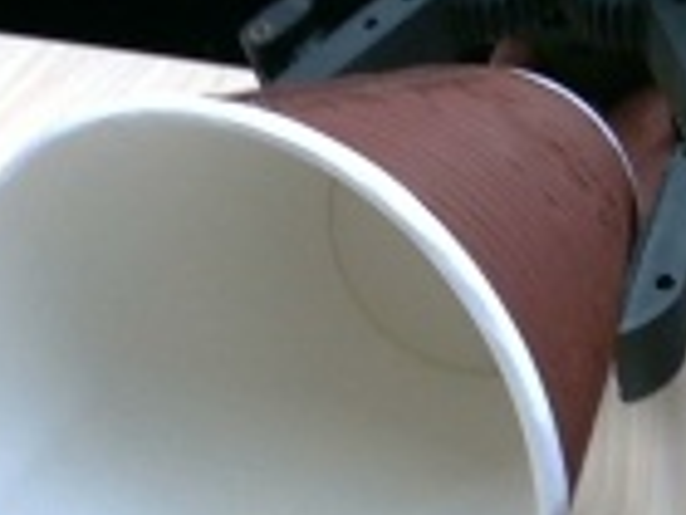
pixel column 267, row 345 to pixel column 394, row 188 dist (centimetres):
8
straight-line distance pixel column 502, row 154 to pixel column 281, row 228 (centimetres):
5
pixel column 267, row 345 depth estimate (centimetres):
18
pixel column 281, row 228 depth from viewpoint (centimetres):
18
